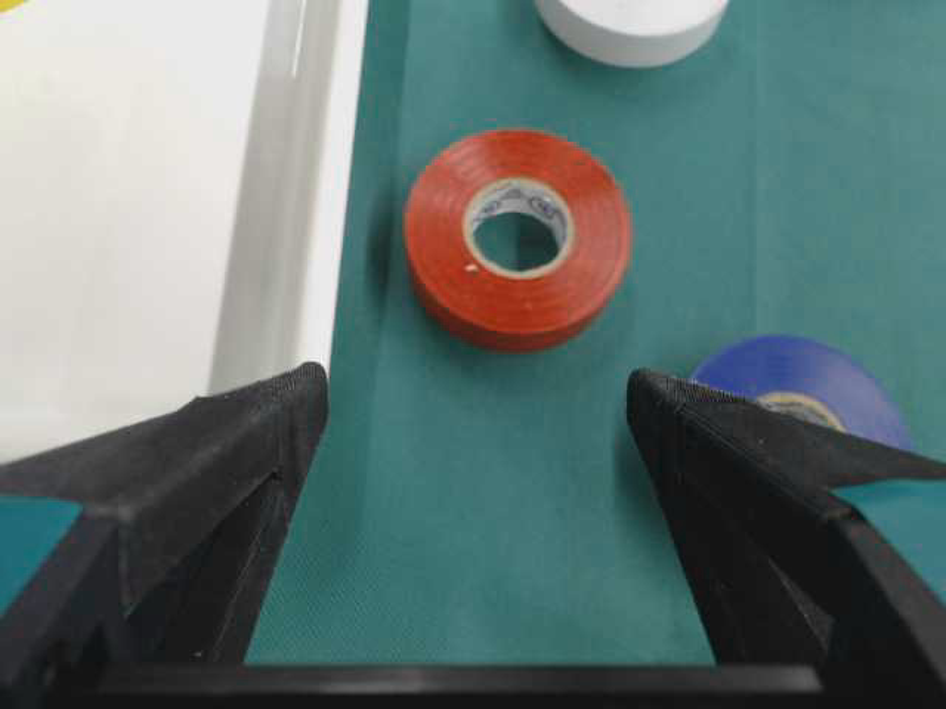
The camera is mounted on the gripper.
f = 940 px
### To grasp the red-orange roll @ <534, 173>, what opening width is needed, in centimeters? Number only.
7.4

